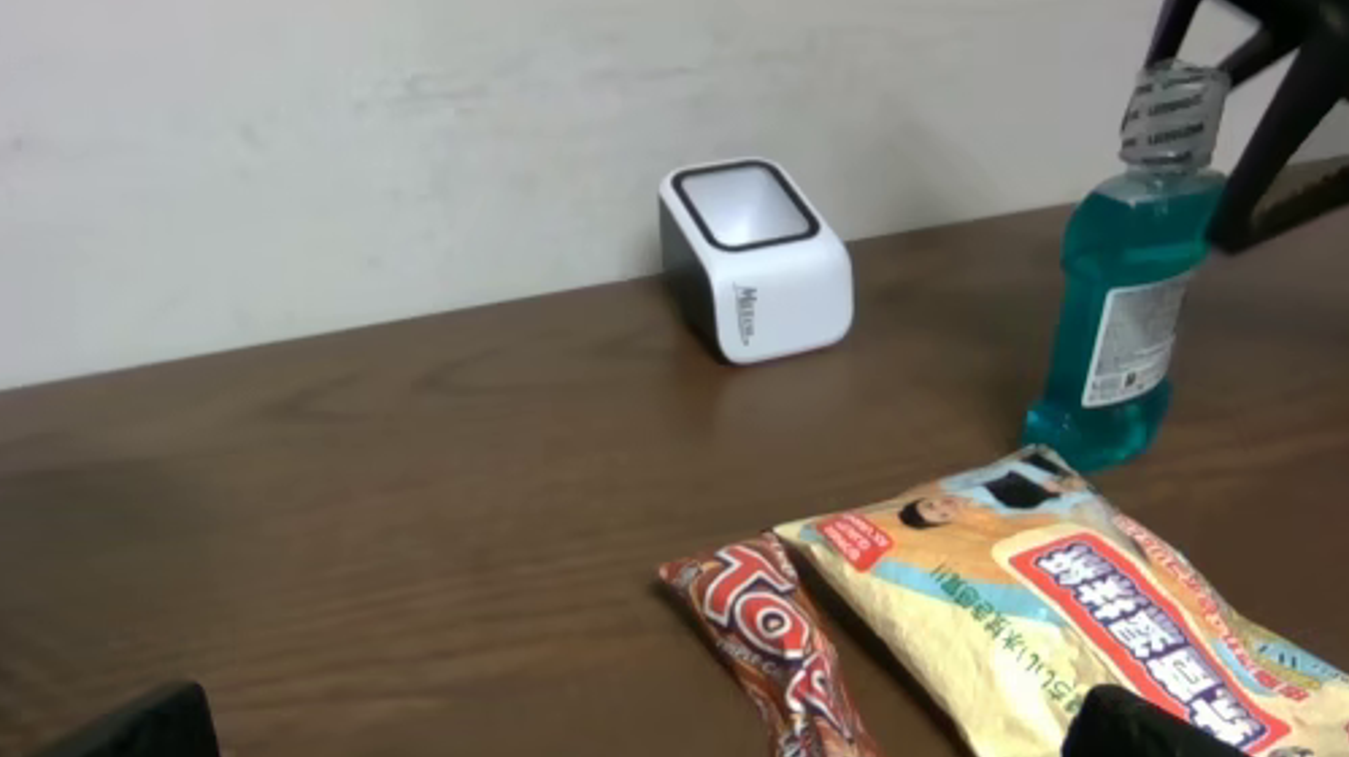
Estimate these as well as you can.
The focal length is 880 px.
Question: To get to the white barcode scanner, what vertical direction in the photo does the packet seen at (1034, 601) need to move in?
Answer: up

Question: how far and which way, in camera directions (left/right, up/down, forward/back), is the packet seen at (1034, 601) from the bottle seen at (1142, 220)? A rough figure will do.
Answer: left 3 inches, down 5 inches, back 2 inches

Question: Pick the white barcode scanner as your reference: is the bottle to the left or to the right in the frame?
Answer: right

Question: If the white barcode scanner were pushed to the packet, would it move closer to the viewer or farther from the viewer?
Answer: closer

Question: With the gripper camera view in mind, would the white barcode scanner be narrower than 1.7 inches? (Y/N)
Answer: N

